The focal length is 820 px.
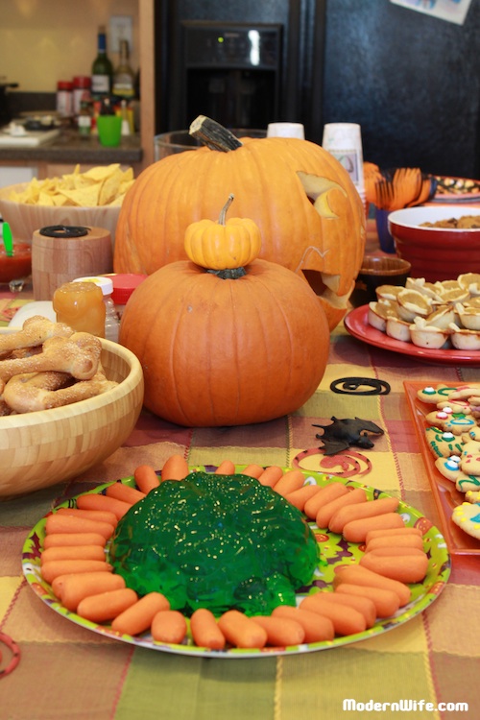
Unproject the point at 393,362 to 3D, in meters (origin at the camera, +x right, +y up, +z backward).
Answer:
(0.26, 0.00, -1.38)

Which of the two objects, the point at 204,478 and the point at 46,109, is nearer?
the point at 204,478

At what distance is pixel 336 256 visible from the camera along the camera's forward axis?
4.57ft

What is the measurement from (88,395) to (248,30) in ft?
9.79

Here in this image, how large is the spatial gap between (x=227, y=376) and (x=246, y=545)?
0.41 m

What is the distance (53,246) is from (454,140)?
270 centimetres

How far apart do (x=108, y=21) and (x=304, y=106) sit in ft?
4.36

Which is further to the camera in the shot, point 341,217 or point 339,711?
point 341,217

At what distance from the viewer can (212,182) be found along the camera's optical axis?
4.38 ft

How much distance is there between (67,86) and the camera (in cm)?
429

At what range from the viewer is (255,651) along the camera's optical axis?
0.62 metres

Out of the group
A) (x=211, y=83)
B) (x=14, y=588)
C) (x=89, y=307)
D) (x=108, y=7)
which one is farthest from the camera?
(x=108, y=7)

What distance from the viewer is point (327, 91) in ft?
11.8

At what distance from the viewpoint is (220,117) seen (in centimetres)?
353

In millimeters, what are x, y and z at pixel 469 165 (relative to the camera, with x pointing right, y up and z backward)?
(1036, 876, -3691)

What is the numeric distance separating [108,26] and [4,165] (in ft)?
3.82

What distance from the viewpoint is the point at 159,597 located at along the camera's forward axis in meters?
0.67

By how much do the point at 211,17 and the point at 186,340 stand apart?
282cm

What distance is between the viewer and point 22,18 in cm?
431

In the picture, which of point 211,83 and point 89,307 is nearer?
point 89,307

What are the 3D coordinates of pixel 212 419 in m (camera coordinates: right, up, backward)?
(-0.04, -0.08, -1.12)

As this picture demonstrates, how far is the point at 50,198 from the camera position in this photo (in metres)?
1.71

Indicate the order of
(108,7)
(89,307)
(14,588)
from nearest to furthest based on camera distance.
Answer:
(14,588)
(89,307)
(108,7)
